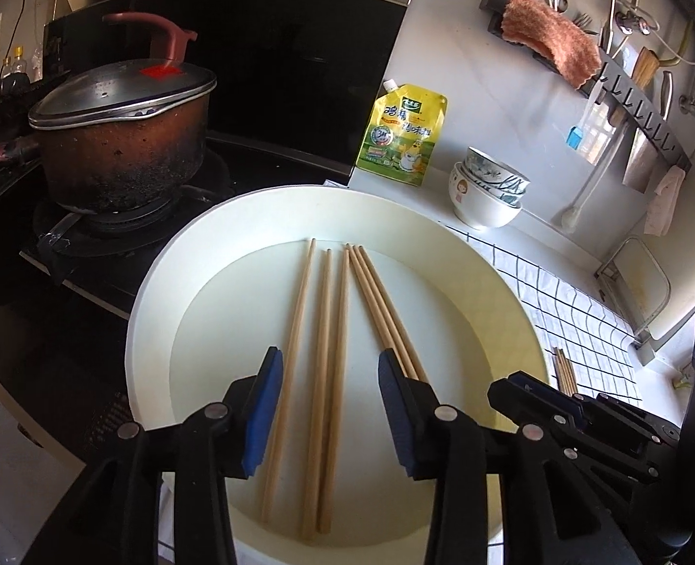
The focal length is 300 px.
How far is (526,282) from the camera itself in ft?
1.321

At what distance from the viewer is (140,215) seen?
9.02 inches

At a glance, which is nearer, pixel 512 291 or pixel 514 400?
pixel 514 400

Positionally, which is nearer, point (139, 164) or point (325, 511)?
point (325, 511)

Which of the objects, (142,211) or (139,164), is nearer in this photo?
(139,164)

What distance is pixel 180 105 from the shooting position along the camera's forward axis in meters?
0.173

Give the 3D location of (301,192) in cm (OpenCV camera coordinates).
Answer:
(-3.9, -7.7, 24.7)

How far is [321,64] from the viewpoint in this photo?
0.353 metres

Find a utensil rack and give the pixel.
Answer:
(626, 78)

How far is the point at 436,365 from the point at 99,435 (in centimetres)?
26.6

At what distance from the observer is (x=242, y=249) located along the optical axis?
24.4 centimetres

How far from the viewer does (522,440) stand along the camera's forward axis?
0.064 metres

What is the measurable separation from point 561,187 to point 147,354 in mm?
692

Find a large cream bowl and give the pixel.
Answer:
[155, 304]

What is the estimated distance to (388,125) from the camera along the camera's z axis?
0.455 meters

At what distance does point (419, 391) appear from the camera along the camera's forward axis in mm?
92

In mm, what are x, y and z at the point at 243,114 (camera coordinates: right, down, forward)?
(-169, -280, 419)

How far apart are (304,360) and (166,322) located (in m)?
0.097

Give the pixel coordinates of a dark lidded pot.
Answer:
[121, 147]

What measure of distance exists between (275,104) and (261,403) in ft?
1.507
